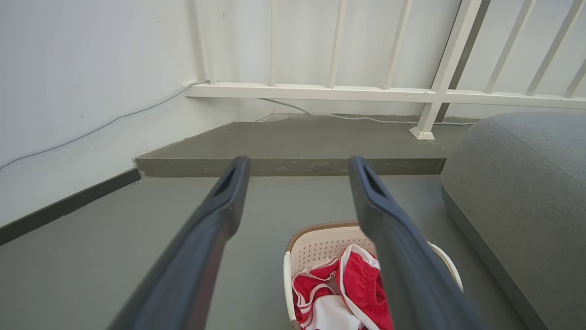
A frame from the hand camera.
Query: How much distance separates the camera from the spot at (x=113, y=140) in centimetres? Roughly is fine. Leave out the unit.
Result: 68
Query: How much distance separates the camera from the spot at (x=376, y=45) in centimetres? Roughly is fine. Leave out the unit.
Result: 98
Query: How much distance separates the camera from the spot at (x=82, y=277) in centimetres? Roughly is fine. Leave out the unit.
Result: 54
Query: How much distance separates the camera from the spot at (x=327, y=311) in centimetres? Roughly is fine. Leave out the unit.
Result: 48
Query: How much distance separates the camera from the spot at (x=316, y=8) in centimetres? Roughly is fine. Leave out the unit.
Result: 88
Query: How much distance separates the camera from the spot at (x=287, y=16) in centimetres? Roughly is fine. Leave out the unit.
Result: 88
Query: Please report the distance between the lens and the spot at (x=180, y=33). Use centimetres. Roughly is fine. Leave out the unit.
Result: 67
